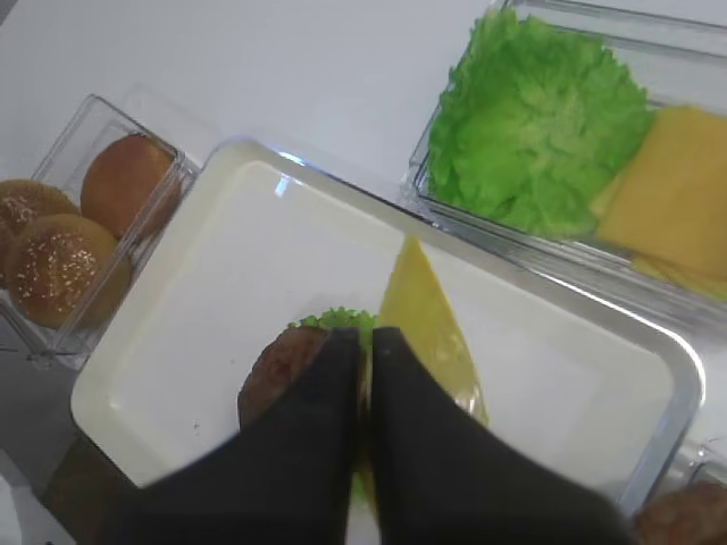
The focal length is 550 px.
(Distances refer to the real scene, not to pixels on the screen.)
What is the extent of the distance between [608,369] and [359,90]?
0.888 ft

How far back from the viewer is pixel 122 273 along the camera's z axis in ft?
1.44

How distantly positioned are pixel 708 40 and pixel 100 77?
1.748 feet

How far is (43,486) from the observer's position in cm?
146.7

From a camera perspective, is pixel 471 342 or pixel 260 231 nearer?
pixel 471 342

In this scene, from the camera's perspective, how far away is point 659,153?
0.987 feet

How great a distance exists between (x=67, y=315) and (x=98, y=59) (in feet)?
0.95

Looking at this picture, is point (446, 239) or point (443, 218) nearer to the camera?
point (443, 218)

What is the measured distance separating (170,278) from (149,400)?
9.5 cm

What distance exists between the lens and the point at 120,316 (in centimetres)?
43.4

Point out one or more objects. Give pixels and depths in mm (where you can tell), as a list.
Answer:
- tray (206, 308): 430 mm
- slice (426, 329)
- brown patty (278, 368): 343 mm

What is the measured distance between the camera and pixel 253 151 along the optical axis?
444mm

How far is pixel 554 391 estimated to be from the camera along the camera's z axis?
318 millimetres

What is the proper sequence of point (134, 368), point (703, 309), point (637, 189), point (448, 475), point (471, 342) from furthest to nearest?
point (134, 368) > point (471, 342) > point (637, 189) > point (703, 309) > point (448, 475)

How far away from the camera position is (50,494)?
4.837 ft

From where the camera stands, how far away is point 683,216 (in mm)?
285

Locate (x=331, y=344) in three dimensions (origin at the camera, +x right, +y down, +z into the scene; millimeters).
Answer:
(-7, 17, 107)

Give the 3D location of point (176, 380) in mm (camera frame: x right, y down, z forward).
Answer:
(-143, 95, 420)
